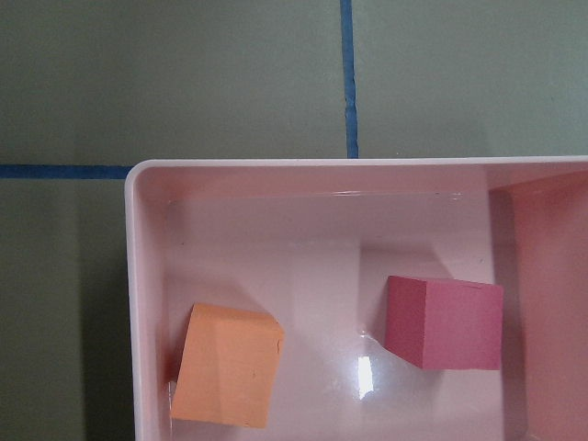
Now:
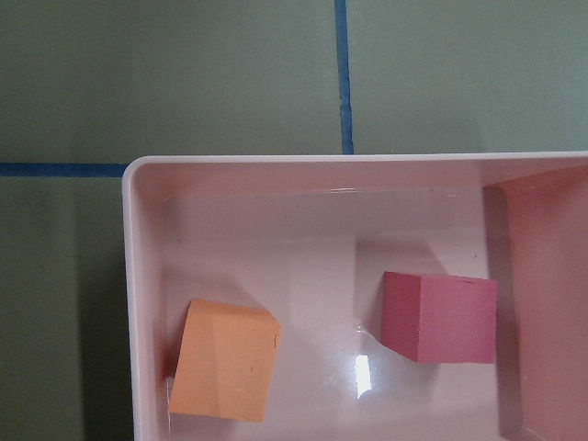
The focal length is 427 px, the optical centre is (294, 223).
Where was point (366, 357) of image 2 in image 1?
[369, 362]
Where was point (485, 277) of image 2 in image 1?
[491, 281]
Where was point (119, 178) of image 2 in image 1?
[122, 181]
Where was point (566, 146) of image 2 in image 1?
[573, 149]
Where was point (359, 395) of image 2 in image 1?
[362, 400]
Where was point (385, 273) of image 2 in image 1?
[390, 277]
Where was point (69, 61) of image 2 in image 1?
[72, 61]
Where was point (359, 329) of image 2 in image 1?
[363, 333]
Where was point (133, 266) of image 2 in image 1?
[136, 271]
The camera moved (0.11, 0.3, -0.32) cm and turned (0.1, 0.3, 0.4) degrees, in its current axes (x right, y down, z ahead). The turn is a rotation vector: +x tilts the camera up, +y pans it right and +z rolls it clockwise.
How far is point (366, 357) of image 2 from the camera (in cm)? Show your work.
In image 1: (369, 362)
Lens distortion: small
With the camera's turn undone = (369, 362) rotated by (-0.1, -0.3, -0.4) degrees = (368, 362)
Disparity in y = 362 - 357 = 5 px, too small to triangulate
Estimated depth ≈ 35.4 cm
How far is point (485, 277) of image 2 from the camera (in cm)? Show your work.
In image 1: (491, 281)
Lens distortion: small
With the camera's turn undone = (491, 281) rotated by (-0.1, -0.3, -0.4) degrees = (489, 280)
Disparity in x = 489 - 485 = 4 px, too small to triangulate
Estimated depth ≈ 38.4 cm
